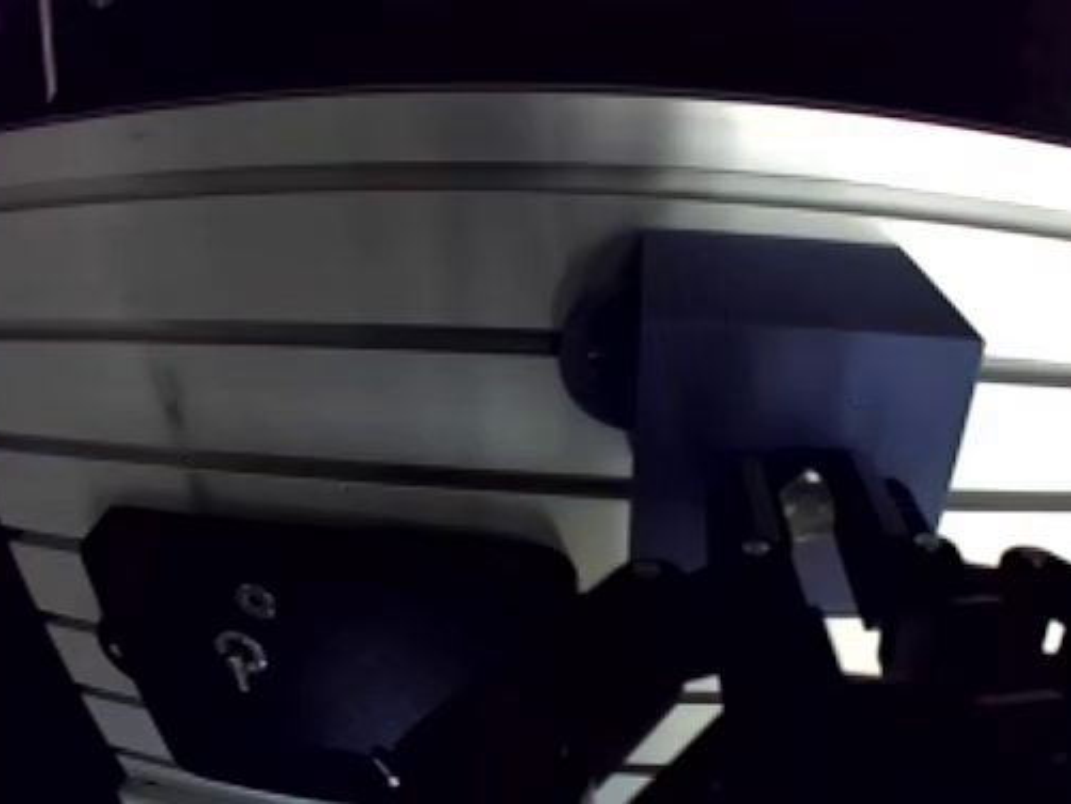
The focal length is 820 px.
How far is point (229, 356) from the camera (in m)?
0.242
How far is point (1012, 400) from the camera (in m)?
0.252
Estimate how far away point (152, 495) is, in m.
0.269
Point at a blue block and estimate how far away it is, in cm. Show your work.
Pixel: (813, 349)
Edges: (637, 398), (968, 410)
Span in pixels = √((968 − 637)² + (410 − 398)²) = 331 px
Actual span ≈ 7.3 cm
Distance from the camera = focal length × actual span ÷ span in pixels = 820 × 7.3 ÷ 331 = 18.1 cm
